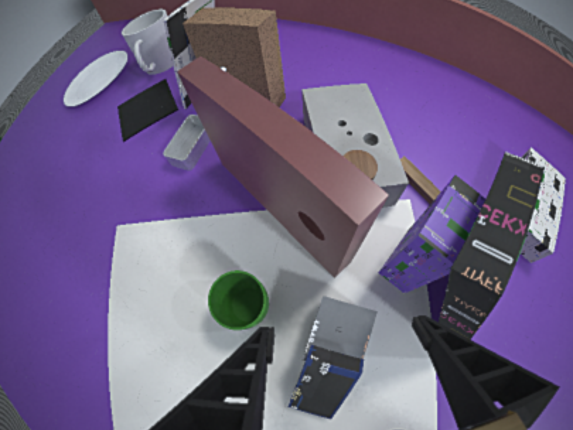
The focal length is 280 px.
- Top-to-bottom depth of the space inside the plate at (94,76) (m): 0.01 m
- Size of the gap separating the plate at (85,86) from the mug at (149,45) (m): 0.05 m
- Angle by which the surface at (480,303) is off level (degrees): 90 deg
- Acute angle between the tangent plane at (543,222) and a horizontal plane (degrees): 0 deg
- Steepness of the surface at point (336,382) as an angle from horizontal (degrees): 45 deg
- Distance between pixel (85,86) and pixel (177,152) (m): 0.40 m
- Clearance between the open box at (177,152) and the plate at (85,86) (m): 0.28 m
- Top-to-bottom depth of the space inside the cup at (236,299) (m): 0.05 m
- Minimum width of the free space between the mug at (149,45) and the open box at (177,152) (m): 0.17 m
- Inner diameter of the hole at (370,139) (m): 0.02 m
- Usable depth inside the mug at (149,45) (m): 0.10 m
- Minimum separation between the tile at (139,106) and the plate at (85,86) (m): 0.09 m
